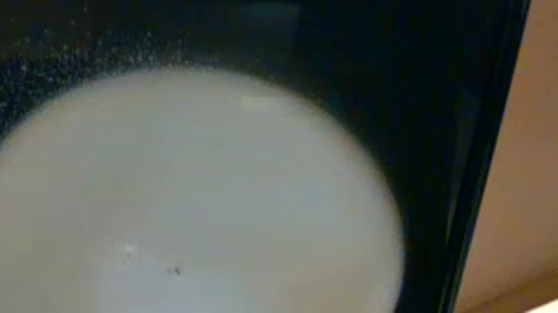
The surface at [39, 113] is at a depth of 6.6 cm.
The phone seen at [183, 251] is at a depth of 7.4 cm.
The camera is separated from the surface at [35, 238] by 7.1 cm.
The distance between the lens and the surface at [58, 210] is 7.0 cm.
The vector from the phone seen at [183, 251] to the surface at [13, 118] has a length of 2.6 cm.
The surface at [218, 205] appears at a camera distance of 7.3 cm.
